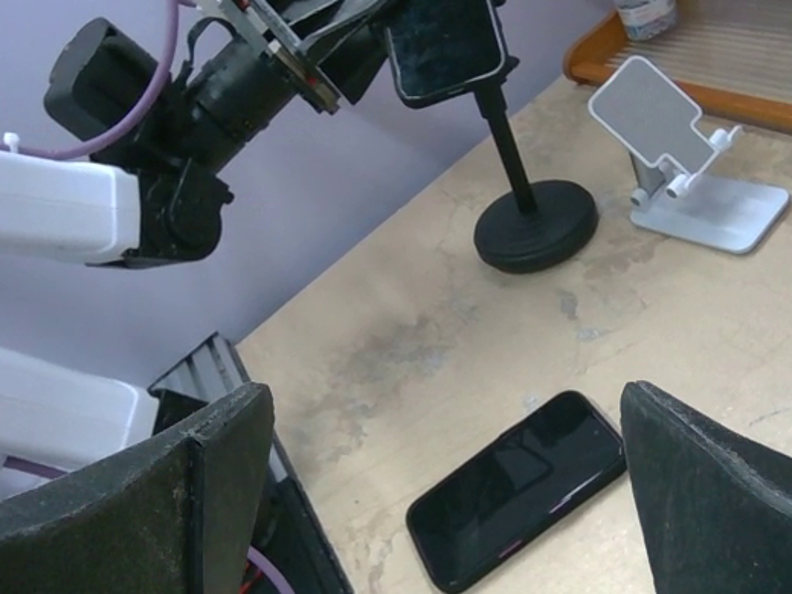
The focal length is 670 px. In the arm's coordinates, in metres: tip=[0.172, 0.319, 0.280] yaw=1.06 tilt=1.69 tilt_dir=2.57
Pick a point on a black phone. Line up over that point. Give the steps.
Black phone: at (447, 52)
Spot straight below the gripper: below the image
Offset right in the image ≈ -0.025 m
Offset up in the image ≈ 0.337 m
Image right, in the arm's axes = (cos(yaw), sin(yaw)) = (cos(1.06), sin(1.06)) = (0.489, 0.872)
Image up, in the arm's axes = (-sin(yaw), cos(yaw)) = (-0.872, 0.489)
Move = offset right × image right + offset up × image up = -0.025 × (0.489, 0.872) + 0.337 × (-0.872, 0.489) = (-0.306, 0.143) m
New position = tip + move = (0.172, 0.319) + (-0.306, 0.143) = (-0.134, 0.462) m
Distance to move = √((-0.306)² + 0.143²) = 0.338 m
Already lined up (within 0.02 m)? 0.338 ≥ 0.02, so no
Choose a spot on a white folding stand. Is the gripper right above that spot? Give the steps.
White folding stand: at (699, 208)
Spot straight below the gripper: below the image
Offset right in the image ≈ 0.095 m
Offset up in the image ≈ 0.343 m
Image right, in the arm's axes = (cos(yaw), sin(yaw)) = (cos(1.06), sin(1.06)) = (0.489, 0.872)
Image up, in the arm's axes = (-sin(yaw), cos(yaw)) = (-0.872, 0.489)
Move = offset right × image right + offset up × image up = 0.095 × (0.489, 0.872) + 0.343 × (-0.872, 0.489) = (-0.253, 0.251) m
New position = tip + move = (0.172, 0.319) + (-0.253, 0.251) = (-0.081, 0.570) m
Distance to move = √((-0.253)² + 0.251²) = 0.356 m
Lined up (within 0.02 m)? 0.356 ≥ 0.02, so no
